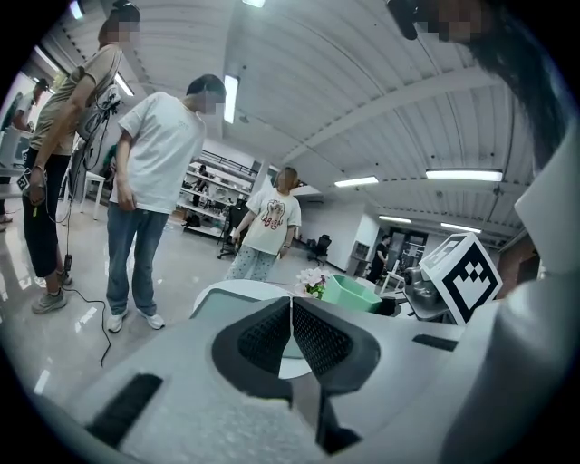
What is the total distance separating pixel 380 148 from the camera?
6.589 ft

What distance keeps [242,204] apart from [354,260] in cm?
412.4

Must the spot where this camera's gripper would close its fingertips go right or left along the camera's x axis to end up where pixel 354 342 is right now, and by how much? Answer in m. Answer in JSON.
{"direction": "right", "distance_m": 0.022}

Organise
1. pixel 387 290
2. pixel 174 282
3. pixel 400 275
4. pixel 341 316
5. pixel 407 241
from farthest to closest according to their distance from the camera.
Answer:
pixel 407 241 > pixel 387 290 > pixel 400 275 > pixel 174 282 > pixel 341 316

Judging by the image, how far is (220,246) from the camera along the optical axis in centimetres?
283.9

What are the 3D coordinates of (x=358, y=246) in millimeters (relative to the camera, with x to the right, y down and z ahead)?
(2499, 595, 4692)

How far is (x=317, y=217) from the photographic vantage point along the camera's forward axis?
561.4 cm

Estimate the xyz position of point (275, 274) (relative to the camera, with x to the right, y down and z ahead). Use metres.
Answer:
(-0.274, 0.835, 2.550)

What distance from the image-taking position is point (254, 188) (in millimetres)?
3733

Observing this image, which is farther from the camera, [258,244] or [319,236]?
[319,236]

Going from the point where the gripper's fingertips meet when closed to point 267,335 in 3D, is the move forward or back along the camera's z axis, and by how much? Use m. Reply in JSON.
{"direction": "back", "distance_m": 0.033}

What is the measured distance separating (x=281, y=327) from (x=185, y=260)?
7.410 feet

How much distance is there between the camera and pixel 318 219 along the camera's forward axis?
219.36 inches

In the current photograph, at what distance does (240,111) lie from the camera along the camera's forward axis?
6.951ft

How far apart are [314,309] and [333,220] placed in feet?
17.727

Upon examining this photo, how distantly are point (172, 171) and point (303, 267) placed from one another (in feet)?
11.256

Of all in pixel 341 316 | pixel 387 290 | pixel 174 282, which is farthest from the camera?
pixel 387 290

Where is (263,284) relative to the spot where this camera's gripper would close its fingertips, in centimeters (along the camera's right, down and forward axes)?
(-14.7, 22.2, 56.1)

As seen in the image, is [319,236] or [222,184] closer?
[222,184]

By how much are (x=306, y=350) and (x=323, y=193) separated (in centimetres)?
521.2

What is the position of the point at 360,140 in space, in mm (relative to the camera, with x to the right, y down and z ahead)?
(1269, -1633, 2060)

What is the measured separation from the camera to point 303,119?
6.664ft

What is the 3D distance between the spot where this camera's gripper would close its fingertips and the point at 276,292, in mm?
586

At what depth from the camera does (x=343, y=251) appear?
15.650ft

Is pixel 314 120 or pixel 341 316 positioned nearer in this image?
pixel 341 316

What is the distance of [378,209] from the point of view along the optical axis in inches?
185.94

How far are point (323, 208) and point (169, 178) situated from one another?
5.415 meters
